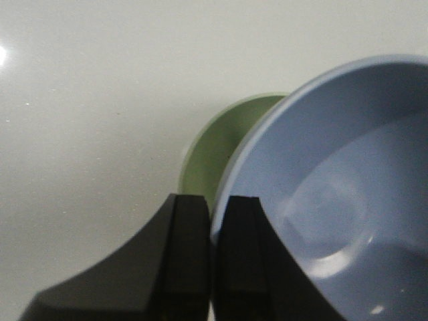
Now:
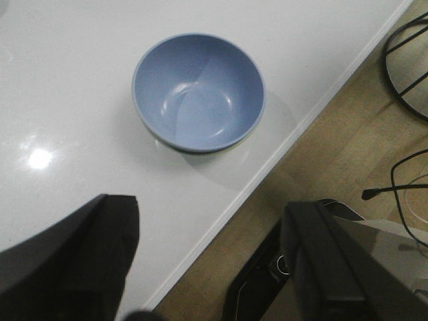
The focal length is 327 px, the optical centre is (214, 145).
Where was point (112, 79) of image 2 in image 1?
[119, 104]
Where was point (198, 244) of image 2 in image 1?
out of view
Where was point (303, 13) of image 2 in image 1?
[418, 33]
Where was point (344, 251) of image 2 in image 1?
on the gripper
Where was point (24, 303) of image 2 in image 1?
on the gripper
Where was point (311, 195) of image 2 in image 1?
hidden
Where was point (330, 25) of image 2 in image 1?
out of view
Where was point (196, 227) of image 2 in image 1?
out of view
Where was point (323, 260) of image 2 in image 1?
on the gripper
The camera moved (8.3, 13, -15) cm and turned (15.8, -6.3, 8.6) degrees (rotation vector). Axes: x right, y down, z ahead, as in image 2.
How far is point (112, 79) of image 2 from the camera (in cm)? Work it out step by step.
In image 1: (119, 104)
Lens distortion: small
With the camera's turn undone = (119, 104) rotated by (-15.8, 6.3, -8.6) degrees = (158, 206)
Disparity in y = 206 - 79 = 127 px
Pixels from centre = 206 - 145 = 61 px
Depth = (focal length × move down - pixels from centre × move ahead) / disparity = (327 × 13 - 61 × (-15)) / 127 = (4251 - (-915)) / 127 = 5166 / 127 = 40.7 cm
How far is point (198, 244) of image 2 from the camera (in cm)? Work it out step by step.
In image 1: out of view, so can't triangulate
Depth by eye ≈ 34.9 cm
